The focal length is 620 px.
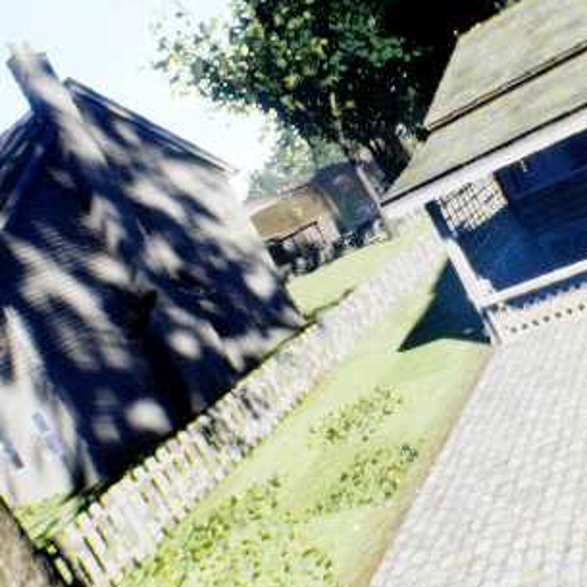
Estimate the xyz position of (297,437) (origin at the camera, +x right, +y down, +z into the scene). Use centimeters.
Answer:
(20, 285, 1300)

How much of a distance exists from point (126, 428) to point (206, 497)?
7.39 meters

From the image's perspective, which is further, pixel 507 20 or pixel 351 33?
pixel 351 33

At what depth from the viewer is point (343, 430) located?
1191 centimetres

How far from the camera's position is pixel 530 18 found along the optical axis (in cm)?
1521

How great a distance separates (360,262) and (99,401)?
20.8 meters

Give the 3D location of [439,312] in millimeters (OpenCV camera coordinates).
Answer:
(3945, 493, 16095)

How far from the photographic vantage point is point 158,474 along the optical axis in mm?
12101

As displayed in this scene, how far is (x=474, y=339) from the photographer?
1253 cm

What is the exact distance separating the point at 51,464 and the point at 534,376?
1533 cm

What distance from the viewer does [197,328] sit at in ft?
70.7

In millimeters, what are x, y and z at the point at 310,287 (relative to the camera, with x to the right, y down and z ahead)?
(1300, -470, 38140)

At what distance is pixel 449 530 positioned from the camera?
7.01m

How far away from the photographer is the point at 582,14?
1267cm

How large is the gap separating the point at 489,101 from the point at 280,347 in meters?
13.5

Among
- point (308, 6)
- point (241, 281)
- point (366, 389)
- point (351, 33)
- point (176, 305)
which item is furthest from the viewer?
point (308, 6)

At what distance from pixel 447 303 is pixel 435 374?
509 cm

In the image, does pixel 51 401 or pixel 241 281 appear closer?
pixel 51 401

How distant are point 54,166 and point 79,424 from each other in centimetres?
780

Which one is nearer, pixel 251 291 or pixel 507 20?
pixel 507 20

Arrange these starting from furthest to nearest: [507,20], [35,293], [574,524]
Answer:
1. [35,293]
2. [507,20]
3. [574,524]

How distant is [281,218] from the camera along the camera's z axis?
229 feet

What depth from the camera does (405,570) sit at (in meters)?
6.84
